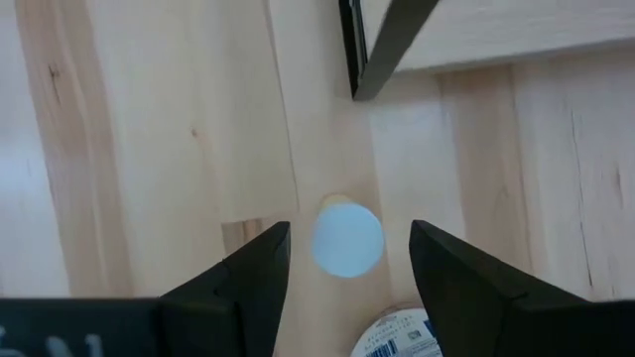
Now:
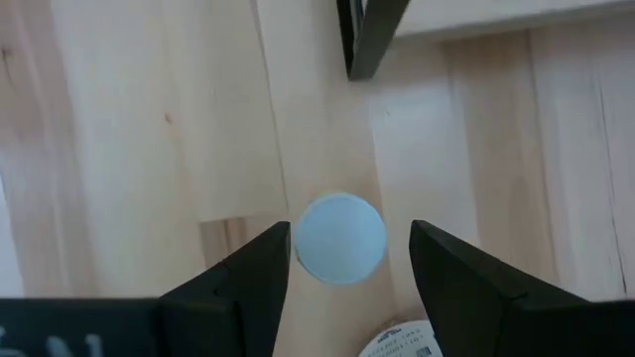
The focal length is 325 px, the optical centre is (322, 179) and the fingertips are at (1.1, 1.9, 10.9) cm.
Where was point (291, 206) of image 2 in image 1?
[301, 209]
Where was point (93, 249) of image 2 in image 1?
[128, 248]
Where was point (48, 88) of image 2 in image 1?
[89, 105]
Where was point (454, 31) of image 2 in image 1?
[447, 67]
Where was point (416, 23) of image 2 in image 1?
[412, 62]
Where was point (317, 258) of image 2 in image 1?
[326, 255]
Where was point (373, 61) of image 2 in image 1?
[375, 89]
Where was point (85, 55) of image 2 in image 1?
[122, 75]
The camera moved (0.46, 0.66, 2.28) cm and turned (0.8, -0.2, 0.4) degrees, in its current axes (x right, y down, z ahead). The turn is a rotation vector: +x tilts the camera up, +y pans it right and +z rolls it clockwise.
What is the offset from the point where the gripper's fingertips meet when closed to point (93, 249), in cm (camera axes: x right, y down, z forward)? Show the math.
In image 1: (128, 248)
Lens distortion: small
With the camera's turn undone = (128, 248) rotated by (-0.8, 0.2, -0.4) degrees = (129, 254)
Parallax in x = 129 - 93 = 36 px
Pixels from centre = 129 - 322 = -193 px
Depth = (focal length × move right - pixels from centre × move ahead) / parallax = (325 × 0.46 - (-193) × 2.28) / 36 = (149.5 - (-440.04)) / 36 = 589.54 / 36 = 16.4 cm
Right of the camera ≈ -11.7 cm
Down from the camera ≈ 3.6 cm
From the fingertips = (right, down, depth) - fingertips = (-11.7, 3.6, 16.4) - (1.1, 1.9, 10.9) = (-12.8, 1.7, 5.5) cm
Is that point where the fingertips would close? no
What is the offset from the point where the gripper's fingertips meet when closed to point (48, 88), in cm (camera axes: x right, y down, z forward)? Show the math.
In image 1: (89, 105)
Lens distortion: small
With the camera's turn undone = (89, 105) rotated by (-0.8, 0.2, -0.4) degrees = (91, 112)
Parallax in x = 91 - 48 = 43 px
Pixels from centre = 91 - 322 = -231 px
Depth = (focal length × move right - pixels from centre × move ahead) / parallax = (325 × 0.46 - (-231) × 2.28) / 43 = (149.5 - (-526.68)) / 43 = 676.18 / 43 = 15.7 cm
Right of the camera ≈ -13.5 cm
Down from the camera ≈ -4.5 cm
From the fingertips = (right, down, depth) - fingertips = (-13.5, -4.5, 15.7) - (1.1, 1.9, 10.9) = (-14.6, -6.4, 4.8) cm
Is that point where the fingertips would close? no
